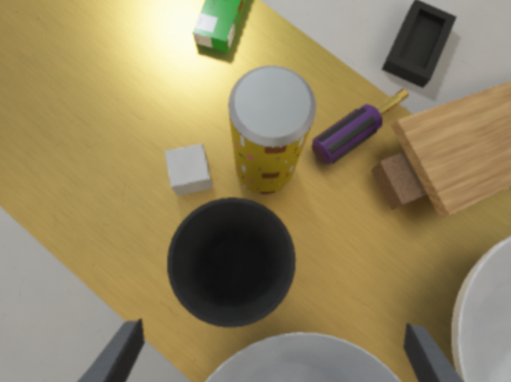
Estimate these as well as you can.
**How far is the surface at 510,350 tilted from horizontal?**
around 0°

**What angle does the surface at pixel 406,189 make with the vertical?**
around 90°

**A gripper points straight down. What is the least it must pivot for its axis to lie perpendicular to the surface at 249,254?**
around 0°

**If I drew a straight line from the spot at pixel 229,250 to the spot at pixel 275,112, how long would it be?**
around 15.1 centimeters

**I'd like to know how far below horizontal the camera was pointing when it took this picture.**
around 77°

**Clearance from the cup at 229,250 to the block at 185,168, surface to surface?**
around 4.0 centimeters

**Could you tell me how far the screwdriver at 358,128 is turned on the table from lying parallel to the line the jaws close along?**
around 38°

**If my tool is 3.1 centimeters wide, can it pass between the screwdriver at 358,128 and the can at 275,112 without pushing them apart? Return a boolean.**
false

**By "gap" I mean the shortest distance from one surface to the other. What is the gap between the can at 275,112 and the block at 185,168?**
around 2.3 centimeters

